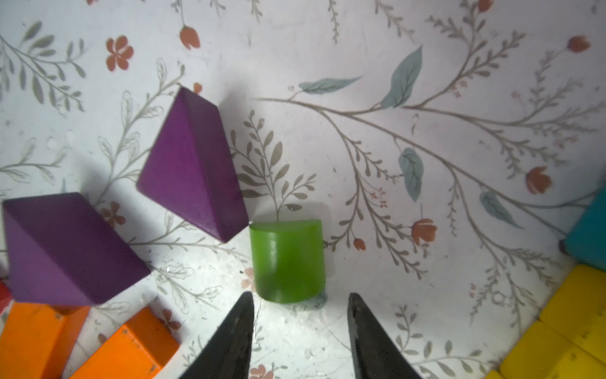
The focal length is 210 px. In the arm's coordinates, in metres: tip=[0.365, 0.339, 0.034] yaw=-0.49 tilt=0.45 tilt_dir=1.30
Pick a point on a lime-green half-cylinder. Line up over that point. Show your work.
Lime-green half-cylinder: pixel (287, 243)
Spot straight below the gripper: (301, 306)
Error right in the picture ≈ -0.006 m
Error up in the picture ≈ 0.028 m
Picture right, in the arm's axes = (cos(yaw), sin(yaw)) = (cos(-0.49), sin(-0.49)) = (0.882, -0.471)
Picture up, in the arm's axes = (-sin(yaw), cos(yaw)) = (0.471, 0.882)
Move = error right * picture right + error up * picture up = -0.006 * (0.882, -0.471) + 0.028 * (0.471, 0.882) = (0.008, 0.028) m
New position = tip + move = (0.365, 0.339) + (0.008, 0.028) = (0.373, 0.367) m
Length of the move = sqrt(0.008^2 + 0.028^2) = 0.029 m
Lined up before moving (within 0.02 m)? 0.029 >= 0.02, so no
